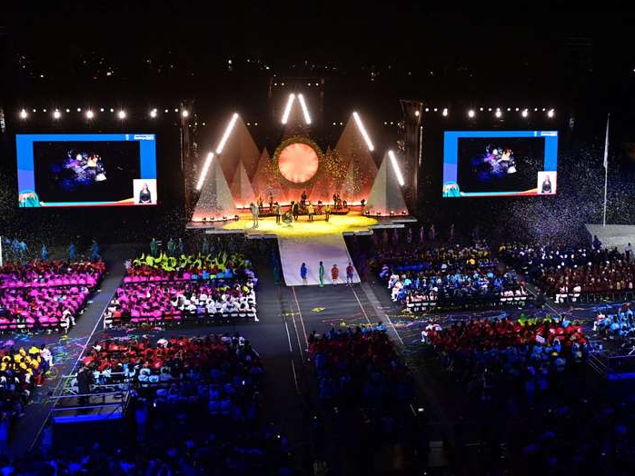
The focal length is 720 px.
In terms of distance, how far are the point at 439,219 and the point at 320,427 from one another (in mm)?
22230

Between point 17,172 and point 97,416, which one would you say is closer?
point 97,416

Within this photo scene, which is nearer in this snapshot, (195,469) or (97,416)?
(195,469)

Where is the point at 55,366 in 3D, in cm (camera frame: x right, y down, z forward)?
(-677, 332, 1871)

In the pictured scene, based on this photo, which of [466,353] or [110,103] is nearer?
[466,353]

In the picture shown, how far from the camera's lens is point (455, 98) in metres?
34.2

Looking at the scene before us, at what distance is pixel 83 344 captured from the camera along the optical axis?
20.4 metres

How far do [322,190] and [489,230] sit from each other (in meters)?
8.53

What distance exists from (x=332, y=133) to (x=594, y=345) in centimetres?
1929

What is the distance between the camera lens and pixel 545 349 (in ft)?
59.2

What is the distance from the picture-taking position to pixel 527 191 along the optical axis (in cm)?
3502

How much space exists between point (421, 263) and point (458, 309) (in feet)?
13.4

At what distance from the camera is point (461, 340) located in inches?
724

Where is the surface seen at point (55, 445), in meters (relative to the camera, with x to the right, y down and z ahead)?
(-5.24, 4.15, 14.51)

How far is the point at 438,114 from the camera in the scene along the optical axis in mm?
33716

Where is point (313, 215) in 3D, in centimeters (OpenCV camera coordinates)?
(-17, -107, 3439)

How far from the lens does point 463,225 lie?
36.0 metres

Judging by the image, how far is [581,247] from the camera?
29.2 metres

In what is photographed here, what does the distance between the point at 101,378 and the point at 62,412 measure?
1.34 metres

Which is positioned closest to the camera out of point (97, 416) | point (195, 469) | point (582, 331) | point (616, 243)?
point (195, 469)

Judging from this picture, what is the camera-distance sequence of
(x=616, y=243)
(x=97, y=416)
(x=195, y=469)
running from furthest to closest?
1. (x=616, y=243)
2. (x=97, y=416)
3. (x=195, y=469)

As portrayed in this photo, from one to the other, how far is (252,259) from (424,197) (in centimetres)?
943

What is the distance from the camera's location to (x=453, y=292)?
77.6 ft
